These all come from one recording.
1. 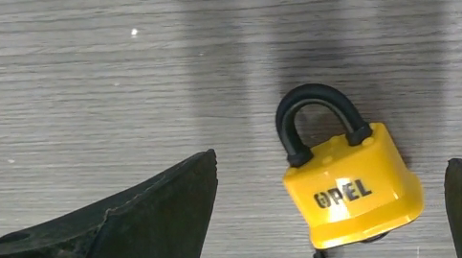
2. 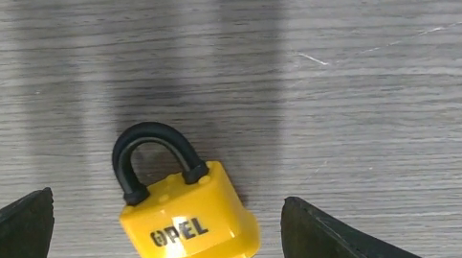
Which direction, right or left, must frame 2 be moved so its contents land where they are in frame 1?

right

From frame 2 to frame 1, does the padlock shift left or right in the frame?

right

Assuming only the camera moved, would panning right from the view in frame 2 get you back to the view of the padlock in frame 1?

no

